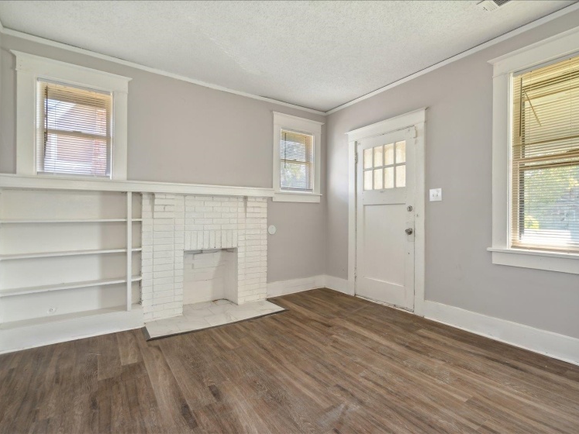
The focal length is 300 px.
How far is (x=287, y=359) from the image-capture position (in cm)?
251

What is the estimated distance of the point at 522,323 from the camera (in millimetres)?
2679

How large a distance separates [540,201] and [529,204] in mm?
83

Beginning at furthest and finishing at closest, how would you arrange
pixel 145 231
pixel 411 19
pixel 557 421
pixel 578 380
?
pixel 145 231
pixel 411 19
pixel 578 380
pixel 557 421

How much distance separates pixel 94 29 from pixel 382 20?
8.50ft

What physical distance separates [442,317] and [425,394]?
148 cm

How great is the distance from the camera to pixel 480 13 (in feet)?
8.17

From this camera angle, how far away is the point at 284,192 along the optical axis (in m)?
4.46

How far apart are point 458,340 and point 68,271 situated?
12.7ft

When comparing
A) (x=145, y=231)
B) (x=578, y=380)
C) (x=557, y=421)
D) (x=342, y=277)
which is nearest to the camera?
(x=557, y=421)

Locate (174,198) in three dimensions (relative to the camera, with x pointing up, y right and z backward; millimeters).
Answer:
(219, -1334, -3493)

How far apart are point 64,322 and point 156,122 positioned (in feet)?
7.38

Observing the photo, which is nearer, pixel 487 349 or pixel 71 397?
pixel 71 397

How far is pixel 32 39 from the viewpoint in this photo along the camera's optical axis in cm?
288

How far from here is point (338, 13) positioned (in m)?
2.49

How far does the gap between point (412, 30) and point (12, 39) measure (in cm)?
368

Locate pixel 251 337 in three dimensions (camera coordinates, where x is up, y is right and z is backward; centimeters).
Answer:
(-118, -37, -295)

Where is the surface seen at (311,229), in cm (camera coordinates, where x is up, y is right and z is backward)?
(-20, 35, -479)

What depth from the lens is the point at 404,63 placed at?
3317 millimetres

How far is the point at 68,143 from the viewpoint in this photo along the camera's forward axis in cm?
307

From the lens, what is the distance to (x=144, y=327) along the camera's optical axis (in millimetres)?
3183

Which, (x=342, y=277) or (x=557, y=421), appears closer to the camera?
(x=557, y=421)

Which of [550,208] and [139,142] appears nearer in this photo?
[550,208]
